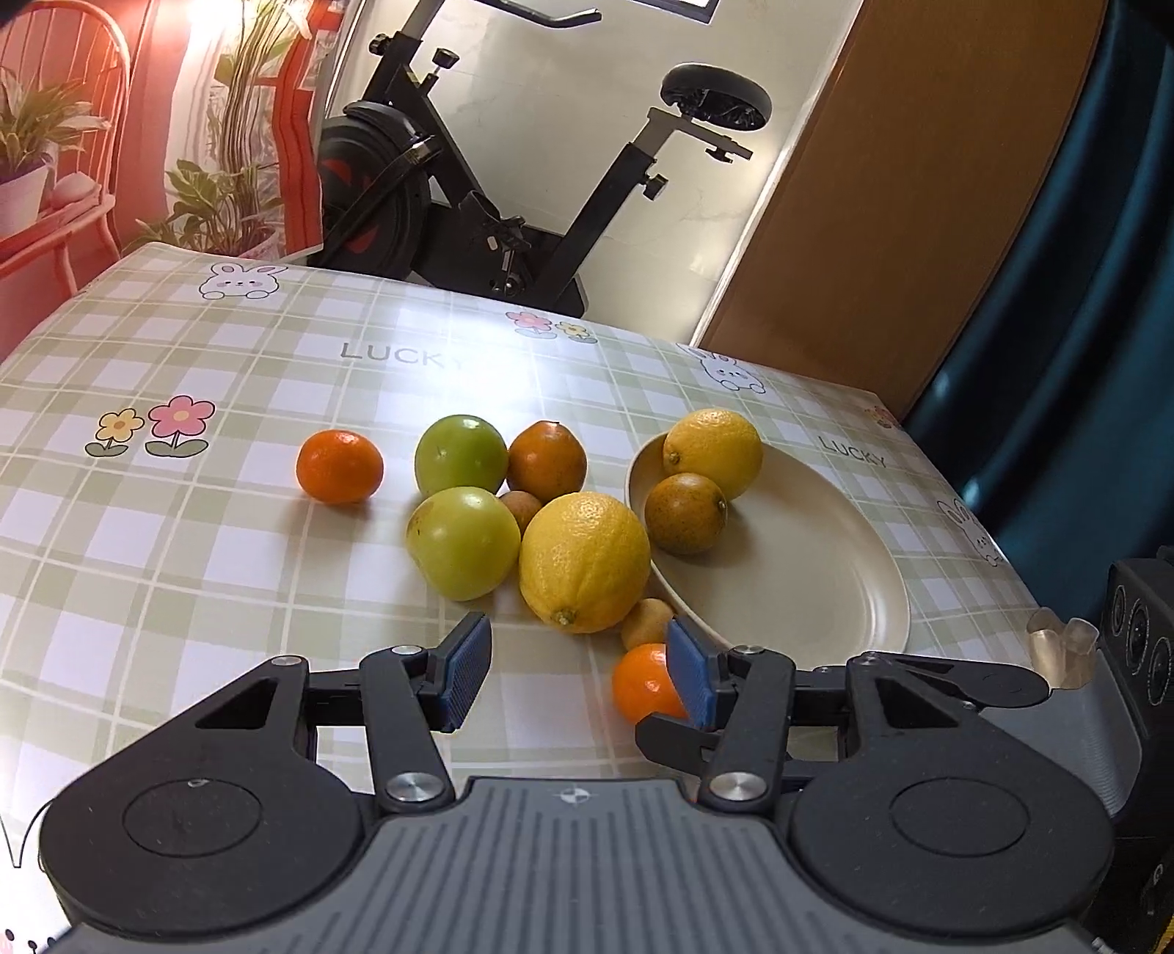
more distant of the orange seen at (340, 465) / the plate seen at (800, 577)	the plate
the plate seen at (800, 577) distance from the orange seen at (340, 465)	26.2 centimeters
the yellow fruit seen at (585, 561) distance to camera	20.7 centimeters
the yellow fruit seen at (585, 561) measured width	5.4 centimeters
